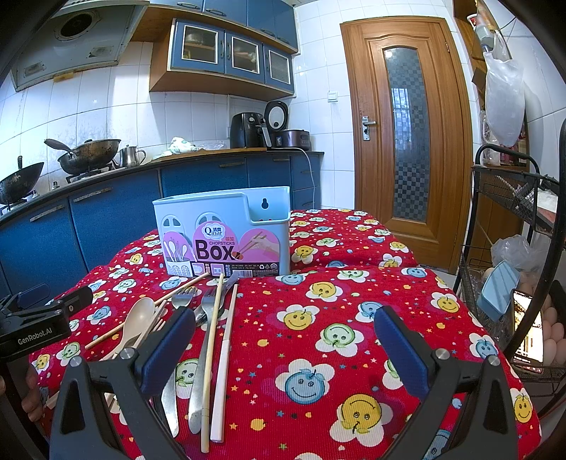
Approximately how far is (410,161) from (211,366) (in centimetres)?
152.2

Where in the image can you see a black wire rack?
(538, 290)

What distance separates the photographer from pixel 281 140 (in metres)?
1.459

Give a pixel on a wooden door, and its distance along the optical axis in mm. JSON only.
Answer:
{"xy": [407, 142], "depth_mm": 1146}

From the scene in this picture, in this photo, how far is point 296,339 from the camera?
167 millimetres

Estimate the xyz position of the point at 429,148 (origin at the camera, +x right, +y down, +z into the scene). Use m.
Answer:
(0.947, -0.635, 1.070)

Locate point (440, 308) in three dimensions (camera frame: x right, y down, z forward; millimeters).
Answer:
(161, 64, 174)

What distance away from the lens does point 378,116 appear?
118.4cm

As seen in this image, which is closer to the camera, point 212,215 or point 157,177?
point 212,215

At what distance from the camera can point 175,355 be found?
7.9cm

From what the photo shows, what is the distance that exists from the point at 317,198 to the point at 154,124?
1.293 meters

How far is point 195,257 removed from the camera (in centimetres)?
27.2

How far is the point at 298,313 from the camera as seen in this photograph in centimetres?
20.0

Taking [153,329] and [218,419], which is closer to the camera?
[218,419]

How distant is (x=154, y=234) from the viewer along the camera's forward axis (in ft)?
1.543

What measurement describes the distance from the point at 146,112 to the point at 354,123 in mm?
1391

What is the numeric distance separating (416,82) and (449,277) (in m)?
1.362

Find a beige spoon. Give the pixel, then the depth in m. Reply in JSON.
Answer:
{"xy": [136, 322], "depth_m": 0.170}

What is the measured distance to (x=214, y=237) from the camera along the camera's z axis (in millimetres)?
261

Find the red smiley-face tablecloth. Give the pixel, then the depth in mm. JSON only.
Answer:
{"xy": [336, 318], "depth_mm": 185}

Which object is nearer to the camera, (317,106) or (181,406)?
(181,406)
